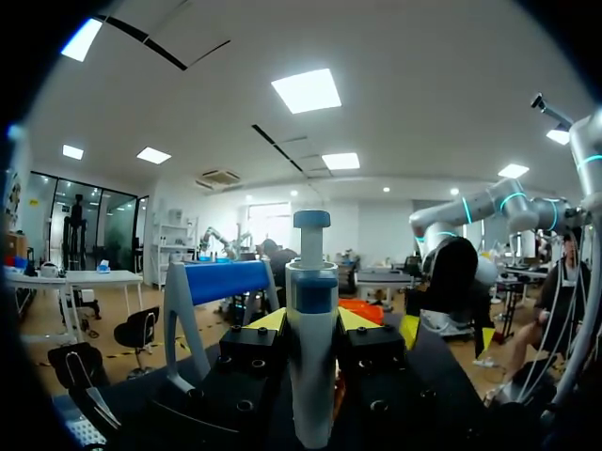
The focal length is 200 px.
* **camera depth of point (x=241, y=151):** 3.00 m.
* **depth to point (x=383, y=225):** 5.29 m.
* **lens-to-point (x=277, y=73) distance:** 1.43 m.
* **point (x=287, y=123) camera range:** 2.32 m.
